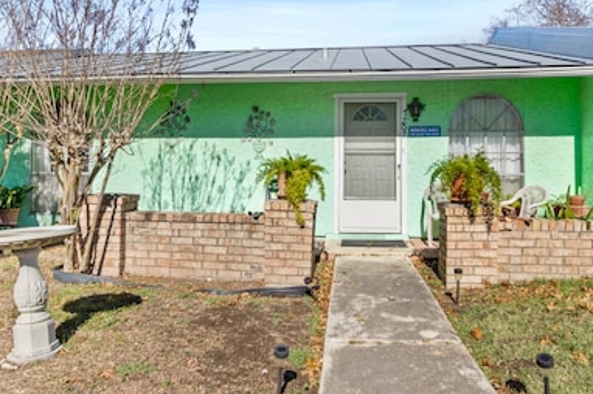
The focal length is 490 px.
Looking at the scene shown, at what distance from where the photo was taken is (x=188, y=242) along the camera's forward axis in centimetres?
617

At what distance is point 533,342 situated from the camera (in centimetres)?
418

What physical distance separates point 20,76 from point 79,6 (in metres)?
1.56

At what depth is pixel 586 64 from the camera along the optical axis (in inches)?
282

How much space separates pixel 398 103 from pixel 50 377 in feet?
21.5

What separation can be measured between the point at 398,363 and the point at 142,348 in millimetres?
2092

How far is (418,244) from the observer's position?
7895mm

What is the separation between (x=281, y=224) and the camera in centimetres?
585

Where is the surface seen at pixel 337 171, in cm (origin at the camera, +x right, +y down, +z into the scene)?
(72, -46, 841)

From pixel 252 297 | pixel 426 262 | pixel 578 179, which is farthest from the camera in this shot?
pixel 578 179

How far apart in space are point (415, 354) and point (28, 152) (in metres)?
8.19

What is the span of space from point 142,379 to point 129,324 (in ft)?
3.77

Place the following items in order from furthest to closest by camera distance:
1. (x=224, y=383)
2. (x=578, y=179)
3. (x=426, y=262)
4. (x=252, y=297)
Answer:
(x=578, y=179), (x=426, y=262), (x=252, y=297), (x=224, y=383)

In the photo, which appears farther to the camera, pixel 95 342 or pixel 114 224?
pixel 114 224

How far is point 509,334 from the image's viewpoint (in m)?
4.35

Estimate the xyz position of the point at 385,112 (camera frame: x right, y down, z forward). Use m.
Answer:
(1.55, -1.48, 8.36)

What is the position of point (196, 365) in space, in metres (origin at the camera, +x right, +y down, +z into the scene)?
(-0.77, 1.29, 3.82)

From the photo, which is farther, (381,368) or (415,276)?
(415,276)

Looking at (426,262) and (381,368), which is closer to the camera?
(381,368)

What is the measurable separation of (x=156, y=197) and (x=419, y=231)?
15.5 ft

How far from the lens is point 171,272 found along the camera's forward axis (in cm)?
622

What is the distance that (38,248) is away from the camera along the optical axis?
3.96 meters

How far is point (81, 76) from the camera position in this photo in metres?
5.79
